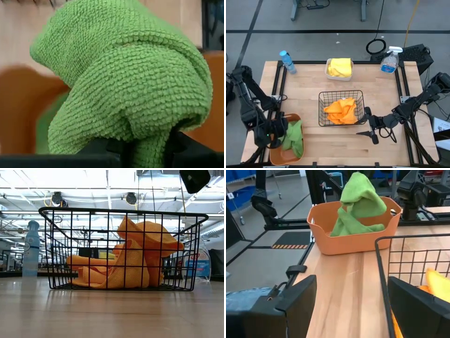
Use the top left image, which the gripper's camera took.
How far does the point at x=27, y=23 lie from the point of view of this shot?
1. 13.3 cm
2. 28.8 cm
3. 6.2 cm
2.
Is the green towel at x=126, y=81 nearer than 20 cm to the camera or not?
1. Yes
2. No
1.
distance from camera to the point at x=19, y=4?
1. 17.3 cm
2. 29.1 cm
2.
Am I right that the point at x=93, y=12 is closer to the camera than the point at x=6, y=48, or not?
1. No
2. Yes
2.
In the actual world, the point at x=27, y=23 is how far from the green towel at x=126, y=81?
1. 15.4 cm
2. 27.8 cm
2.
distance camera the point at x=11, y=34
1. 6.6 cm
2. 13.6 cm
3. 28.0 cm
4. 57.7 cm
3.
